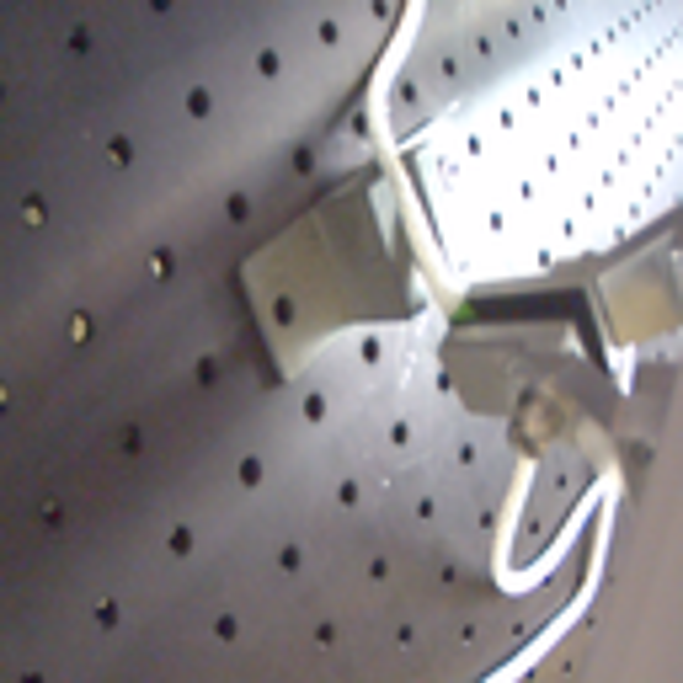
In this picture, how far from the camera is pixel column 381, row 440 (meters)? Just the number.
0.185
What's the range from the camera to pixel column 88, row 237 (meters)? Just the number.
0.130
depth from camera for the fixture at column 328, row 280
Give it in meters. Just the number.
0.167
